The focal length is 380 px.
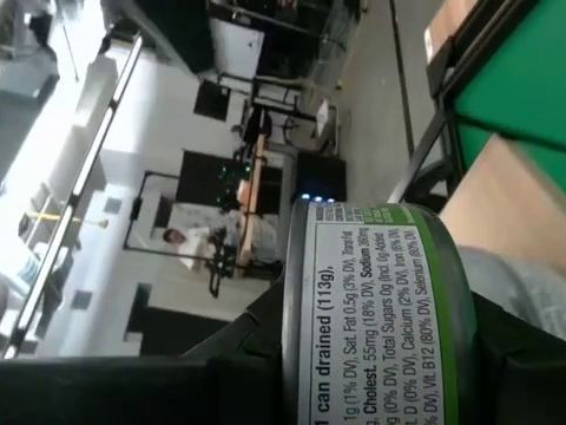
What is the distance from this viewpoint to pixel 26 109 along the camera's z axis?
3.35m

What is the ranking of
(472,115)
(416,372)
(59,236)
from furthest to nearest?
(59,236) → (472,115) → (416,372)

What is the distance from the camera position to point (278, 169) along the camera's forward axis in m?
3.77

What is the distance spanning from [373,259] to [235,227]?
12.313ft

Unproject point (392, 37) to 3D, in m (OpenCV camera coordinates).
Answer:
(0.858, -1.378, 2.929)

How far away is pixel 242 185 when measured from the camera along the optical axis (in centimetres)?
369.7

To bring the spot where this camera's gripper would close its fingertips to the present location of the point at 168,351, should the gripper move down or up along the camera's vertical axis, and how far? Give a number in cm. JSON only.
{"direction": "down", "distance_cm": 133.3}

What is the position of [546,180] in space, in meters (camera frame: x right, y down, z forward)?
(0.113, -0.014, 0.152)

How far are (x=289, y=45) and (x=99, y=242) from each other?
3.16 metres

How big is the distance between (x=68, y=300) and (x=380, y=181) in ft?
10.36

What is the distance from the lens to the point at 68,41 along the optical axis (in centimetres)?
363.0

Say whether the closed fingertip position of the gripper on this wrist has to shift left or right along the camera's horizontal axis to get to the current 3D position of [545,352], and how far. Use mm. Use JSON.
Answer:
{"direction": "right", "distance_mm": 18}

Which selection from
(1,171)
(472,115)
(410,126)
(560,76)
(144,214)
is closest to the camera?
(560,76)

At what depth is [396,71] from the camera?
8.987 feet

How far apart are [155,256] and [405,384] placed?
424.6cm

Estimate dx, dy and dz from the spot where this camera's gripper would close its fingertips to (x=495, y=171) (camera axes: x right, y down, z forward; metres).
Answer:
(0.081, -0.040, 0.067)

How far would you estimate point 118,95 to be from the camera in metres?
4.04

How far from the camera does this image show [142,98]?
4371mm

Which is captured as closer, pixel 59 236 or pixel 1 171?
pixel 1 171

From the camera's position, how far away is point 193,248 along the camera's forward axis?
12.490ft

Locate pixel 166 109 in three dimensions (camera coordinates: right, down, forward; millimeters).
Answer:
(-1277, -1147, 4401)

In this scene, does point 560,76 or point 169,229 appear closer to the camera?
point 560,76

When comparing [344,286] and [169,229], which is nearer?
[344,286]

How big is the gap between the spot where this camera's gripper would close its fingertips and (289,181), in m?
3.61

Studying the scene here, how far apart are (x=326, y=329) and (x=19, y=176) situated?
3.84 metres

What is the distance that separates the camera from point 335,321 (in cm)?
6.5

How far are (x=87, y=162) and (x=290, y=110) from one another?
2337 millimetres
